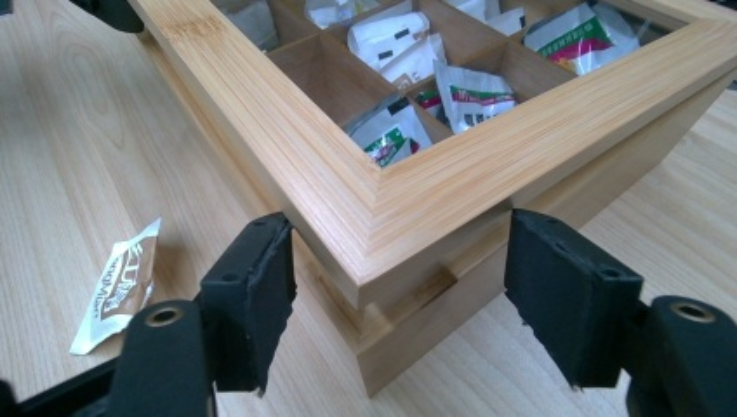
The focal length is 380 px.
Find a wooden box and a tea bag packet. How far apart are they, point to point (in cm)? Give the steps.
Wooden box: pixel (400, 225), depth ≈ 8.2 cm
Tea bag packet: pixel (124, 289), depth ≈ 18.2 cm
Offset across the image ≈ 13.0 cm
Depth offset = 18.2 - 8.2 = 10.0 cm
Total distance = √(offset across the image² + depth offset²) = √(13.0² + 10.0²) = 16.4 cm
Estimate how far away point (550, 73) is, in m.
0.179
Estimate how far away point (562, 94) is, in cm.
12.0
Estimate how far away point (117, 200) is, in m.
0.240
